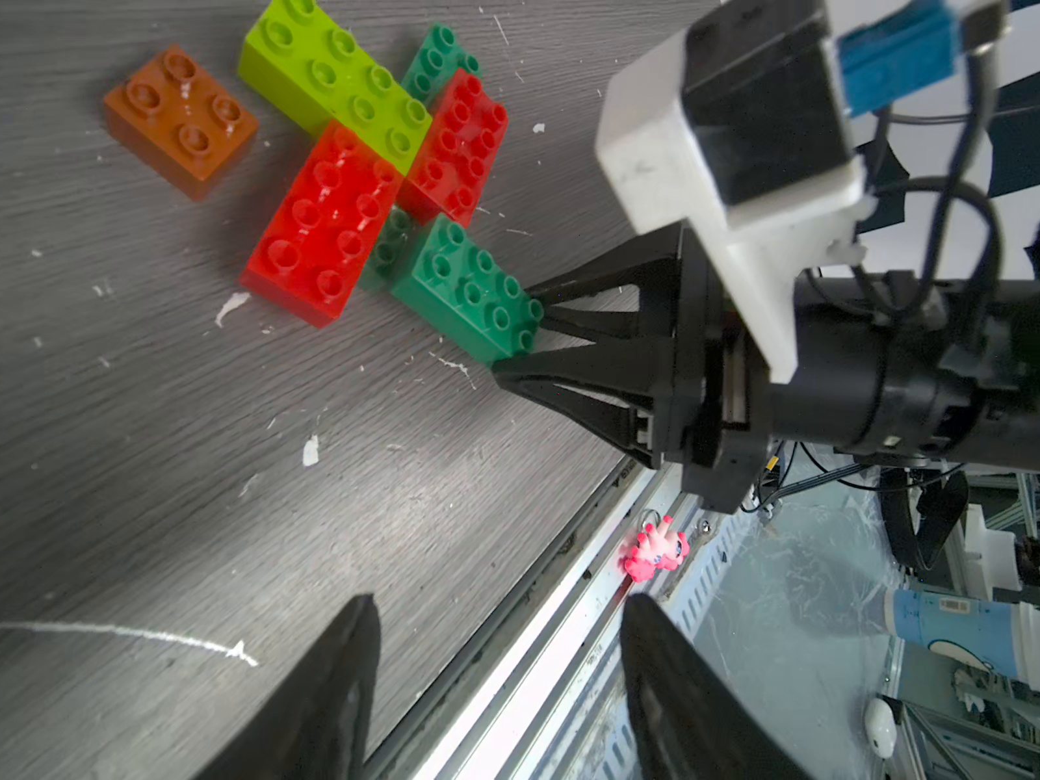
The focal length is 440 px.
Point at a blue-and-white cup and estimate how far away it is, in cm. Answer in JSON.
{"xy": [964, 627], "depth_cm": 55.8}
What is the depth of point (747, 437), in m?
0.131
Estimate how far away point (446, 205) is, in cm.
18.7
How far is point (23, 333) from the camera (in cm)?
13.0
